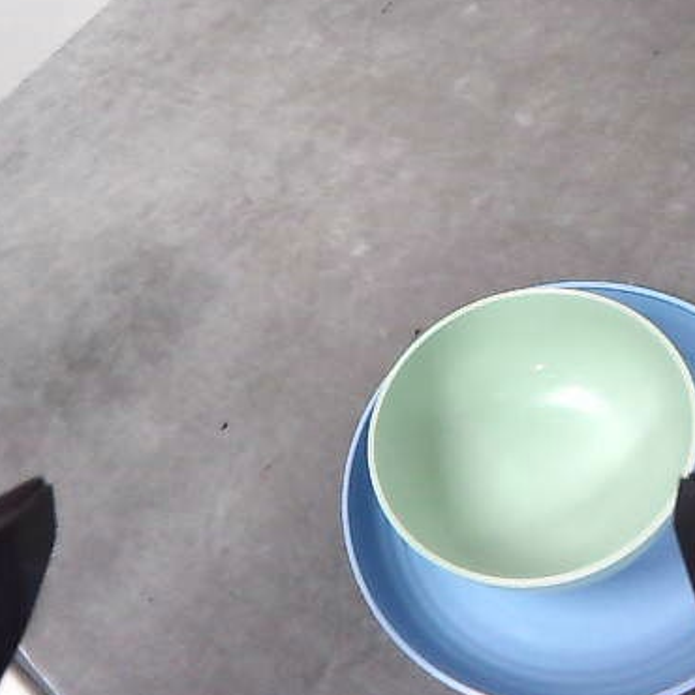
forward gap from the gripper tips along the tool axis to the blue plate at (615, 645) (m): 0.159
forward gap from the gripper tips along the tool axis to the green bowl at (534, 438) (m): 0.248
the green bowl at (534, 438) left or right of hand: right
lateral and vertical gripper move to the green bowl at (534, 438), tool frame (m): right by 0.081 and down by 0.136
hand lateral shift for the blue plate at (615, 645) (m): right by 0.098
